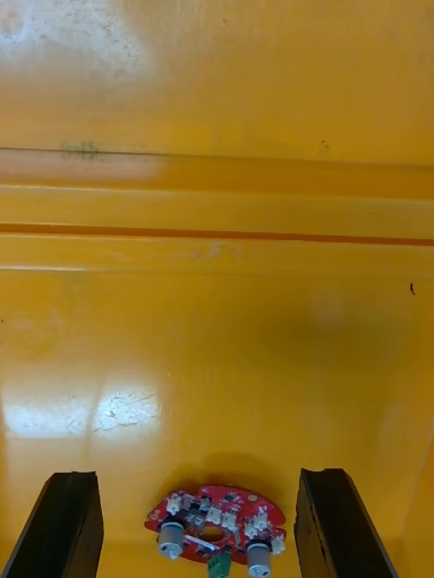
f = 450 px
Compare the depth of the spare board at pixel 213,517 and point 70,281; which is closer to the camera? -> Point 70,281.
Compare the depth of point 109,338 and point 120,19; which is closer to the camera? -> Point 120,19.
Compare the depth of point 104,482 and point 22,160; which is closer to the camera? -> Point 22,160.
Compare the depth of point 192,221 and point 120,563; which is closer to the camera? -> Point 192,221.
Please compute the straight-line distance between point 22,160 and the spare board at pixel 213,517. [cm] -> Approx. 24.7cm.
